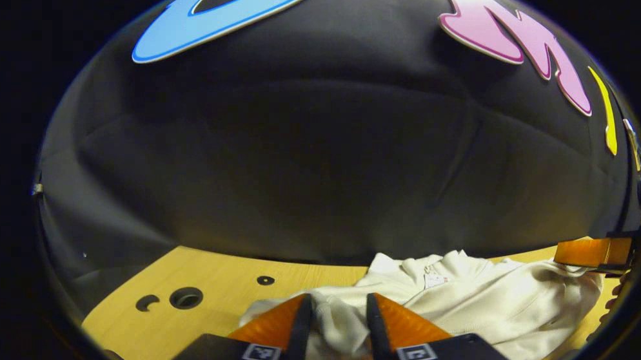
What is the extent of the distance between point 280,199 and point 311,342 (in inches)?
6.80

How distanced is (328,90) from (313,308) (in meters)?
0.194

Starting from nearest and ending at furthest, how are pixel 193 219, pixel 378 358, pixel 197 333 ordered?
pixel 378 358, pixel 197 333, pixel 193 219

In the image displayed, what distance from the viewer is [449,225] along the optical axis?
0.217 m

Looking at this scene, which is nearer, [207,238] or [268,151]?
[268,151]

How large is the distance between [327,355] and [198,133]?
25.5cm

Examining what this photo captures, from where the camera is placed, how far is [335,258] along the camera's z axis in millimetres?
271

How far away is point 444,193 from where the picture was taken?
198 millimetres

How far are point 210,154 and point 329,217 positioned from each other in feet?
0.538

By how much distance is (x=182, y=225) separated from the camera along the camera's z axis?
293mm

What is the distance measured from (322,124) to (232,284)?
25.6cm

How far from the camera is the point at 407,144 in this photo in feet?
0.592

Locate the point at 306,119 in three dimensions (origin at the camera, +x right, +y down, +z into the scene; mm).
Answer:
(-14, -63, 183)

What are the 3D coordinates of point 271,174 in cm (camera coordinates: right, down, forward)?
(-5.3, -0.7, 21.7)

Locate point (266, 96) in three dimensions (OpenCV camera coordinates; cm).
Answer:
(-5.1, -8.9, 17.6)

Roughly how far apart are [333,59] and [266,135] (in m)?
0.103

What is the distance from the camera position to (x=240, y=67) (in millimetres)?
163

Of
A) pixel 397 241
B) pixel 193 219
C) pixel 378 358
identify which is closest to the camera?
pixel 378 358

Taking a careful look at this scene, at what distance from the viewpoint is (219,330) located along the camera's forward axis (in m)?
0.146

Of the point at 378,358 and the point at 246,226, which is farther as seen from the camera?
the point at 246,226

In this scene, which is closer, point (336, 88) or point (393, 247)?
point (336, 88)

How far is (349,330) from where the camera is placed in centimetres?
8.7

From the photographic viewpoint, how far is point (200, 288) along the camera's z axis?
0.218m
